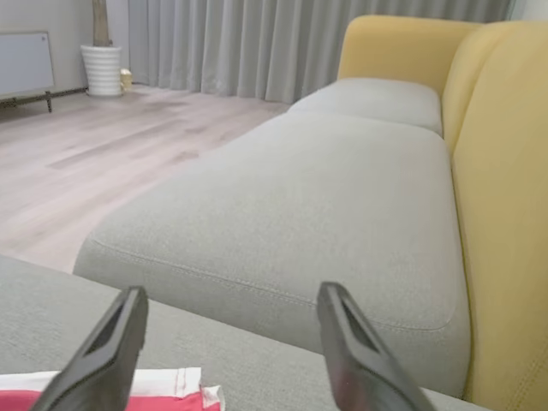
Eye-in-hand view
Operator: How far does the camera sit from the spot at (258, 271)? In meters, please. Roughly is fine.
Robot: 0.55 m or so.
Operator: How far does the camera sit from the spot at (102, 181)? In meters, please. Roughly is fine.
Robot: 1.75 m or so.
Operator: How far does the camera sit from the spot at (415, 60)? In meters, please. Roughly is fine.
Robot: 2.60 m or so.
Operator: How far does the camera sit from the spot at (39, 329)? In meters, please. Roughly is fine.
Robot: 0.34 m or so.
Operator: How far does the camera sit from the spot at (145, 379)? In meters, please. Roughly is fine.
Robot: 0.28 m or so.
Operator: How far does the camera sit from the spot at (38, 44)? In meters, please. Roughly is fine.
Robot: 2.62 m or so.
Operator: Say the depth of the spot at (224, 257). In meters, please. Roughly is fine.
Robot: Roughly 0.56 m from the viewpoint.
